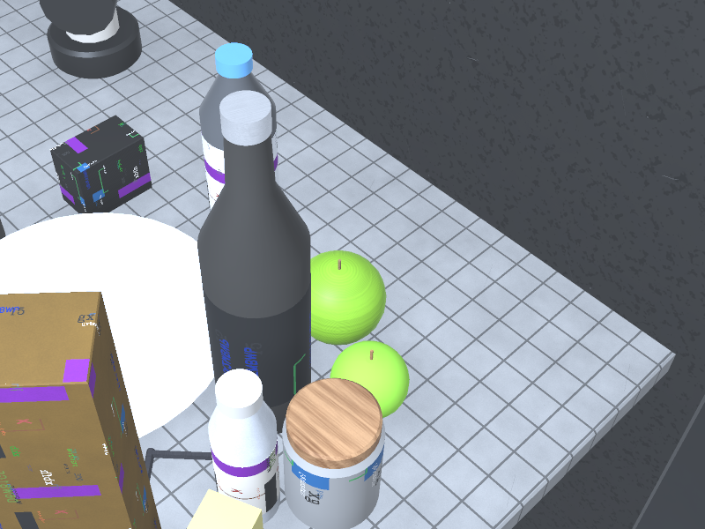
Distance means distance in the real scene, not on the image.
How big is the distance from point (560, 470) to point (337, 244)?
29.1 centimetres

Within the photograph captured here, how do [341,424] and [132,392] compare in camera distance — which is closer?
[341,424]

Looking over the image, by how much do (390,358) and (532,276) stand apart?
19.9cm

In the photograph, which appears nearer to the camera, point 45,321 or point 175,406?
point 45,321

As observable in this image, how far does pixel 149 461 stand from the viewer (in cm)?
74.2

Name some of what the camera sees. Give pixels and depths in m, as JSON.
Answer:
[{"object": "jar", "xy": [333, 453], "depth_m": 0.639}, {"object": "bottle", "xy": [256, 263], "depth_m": 0.621}]

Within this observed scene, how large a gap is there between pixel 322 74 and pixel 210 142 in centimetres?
45.8

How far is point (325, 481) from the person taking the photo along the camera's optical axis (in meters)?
0.65

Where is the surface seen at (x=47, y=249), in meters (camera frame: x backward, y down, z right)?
(-0.876, -0.014, -0.275)

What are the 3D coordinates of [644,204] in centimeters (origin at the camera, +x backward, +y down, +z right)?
(-95.9, -5.9, 28.8)

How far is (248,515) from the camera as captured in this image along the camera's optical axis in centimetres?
66.4

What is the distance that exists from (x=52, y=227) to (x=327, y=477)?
39.3cm

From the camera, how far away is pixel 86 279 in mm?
862

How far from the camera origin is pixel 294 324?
679 millimetres

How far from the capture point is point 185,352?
80.6 cm

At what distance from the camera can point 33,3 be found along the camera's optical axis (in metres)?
1.15

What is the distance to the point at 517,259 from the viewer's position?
0.90 m

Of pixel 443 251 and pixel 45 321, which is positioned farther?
pixel 443 251
